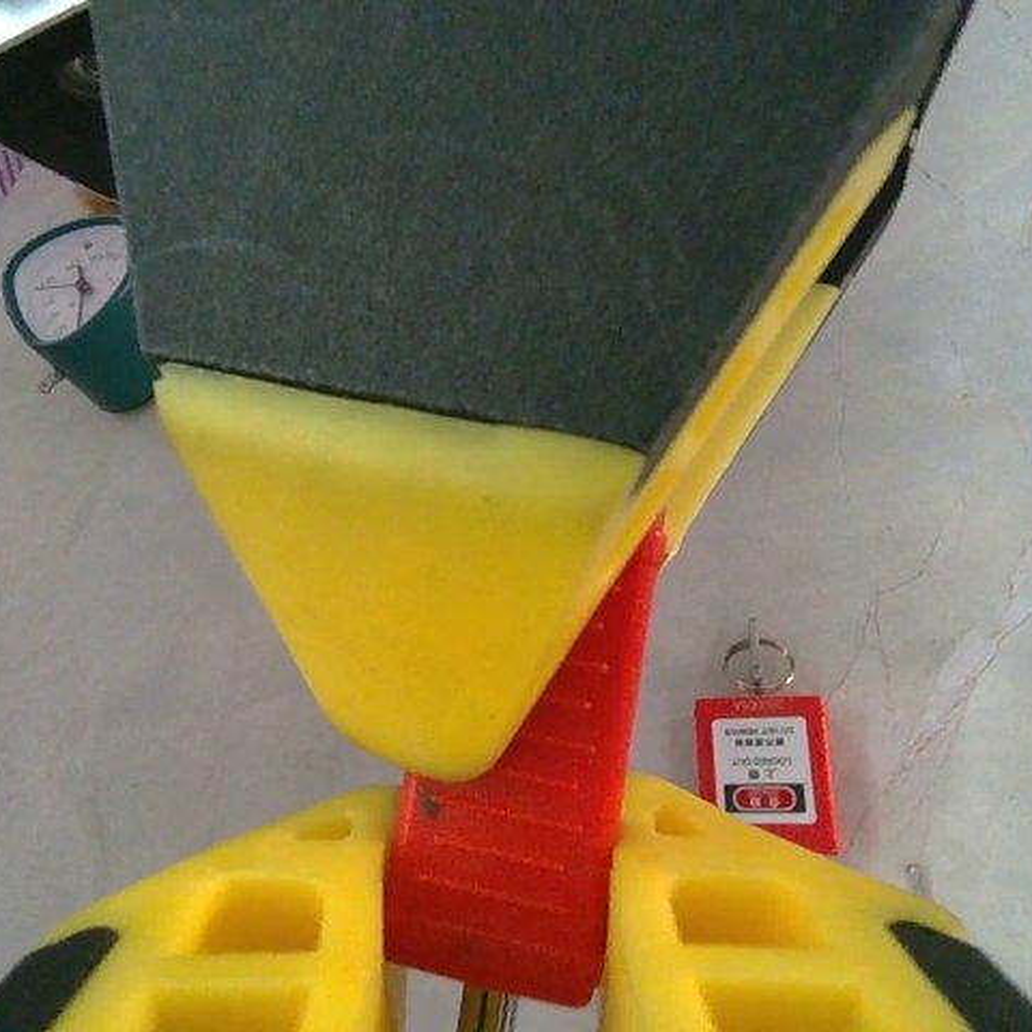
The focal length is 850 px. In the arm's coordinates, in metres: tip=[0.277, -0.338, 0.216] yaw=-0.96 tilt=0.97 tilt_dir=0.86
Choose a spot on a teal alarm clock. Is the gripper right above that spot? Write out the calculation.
Teal alarm clock: at (65, 284)
Going straight down, the gripper lands at: (708, 905)
Offset right in the image ≈ -0.264 m
Offset up in the image ≈ 0.275 m
Image right, in the arm's axes = (cos(yaw), sin(yaw)) = (cos(-0.96), sin(-0.96)) = (0.574, -0.819)
Image up, in the arm's axes = (-sin(yaw), cos(yaw)) = (0.819, 0.574)
Move = offset right × image right + offset up × image up = -0.264 × (0.574, -0.819) + 0.275 × (0.819, 0.574) = (0.074, 0.374) m
New position = tip + move = (0.277, -0.338) + (0.074, 0.374) = (0.351, 0.036) m
Length of the move = √(0.074² + 0.374²) = 0.381 m
Lined up (within 0.02 m)? 0.381 ≥ 0.02, so no
